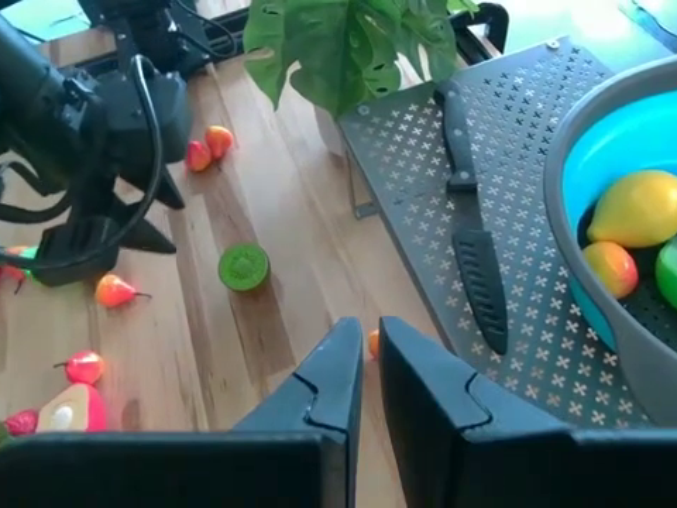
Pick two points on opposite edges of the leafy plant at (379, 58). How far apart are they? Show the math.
Real span ~ 16.7 cm
Opposite edges: (253, 58), (454, 58)
Apparent span = 454 - 253 = 201 px
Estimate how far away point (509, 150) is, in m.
0.33
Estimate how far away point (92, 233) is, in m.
0.28
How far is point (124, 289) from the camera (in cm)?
44.8
